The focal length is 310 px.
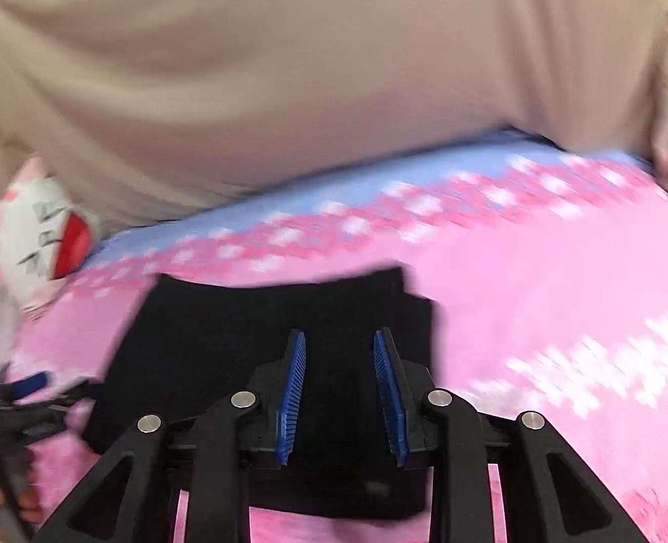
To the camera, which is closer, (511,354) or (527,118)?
(511,354)

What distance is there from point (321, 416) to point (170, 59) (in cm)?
45.1

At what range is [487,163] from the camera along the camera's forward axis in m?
0.397

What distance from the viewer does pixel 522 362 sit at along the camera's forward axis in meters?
0.202

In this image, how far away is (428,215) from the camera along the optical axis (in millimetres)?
364

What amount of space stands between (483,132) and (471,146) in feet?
0.126

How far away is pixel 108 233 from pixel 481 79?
0.945 m

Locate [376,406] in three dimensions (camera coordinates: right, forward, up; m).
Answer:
(0.030, 0.207, -0.096)

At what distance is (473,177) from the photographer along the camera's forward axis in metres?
0.387

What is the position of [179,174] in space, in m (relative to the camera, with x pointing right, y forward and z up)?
(-0.286, 0.511, 0.177)

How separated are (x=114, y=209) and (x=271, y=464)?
30.76 inches

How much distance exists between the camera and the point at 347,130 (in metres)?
0.417

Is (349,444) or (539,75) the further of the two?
(539,75)

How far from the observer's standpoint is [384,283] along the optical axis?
11.31 inches

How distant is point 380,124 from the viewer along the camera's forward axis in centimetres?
41.0

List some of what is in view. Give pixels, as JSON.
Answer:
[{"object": "folded pants", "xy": [260, 347]}]

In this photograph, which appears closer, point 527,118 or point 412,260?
point 412,260

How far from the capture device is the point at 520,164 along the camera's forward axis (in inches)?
14.84
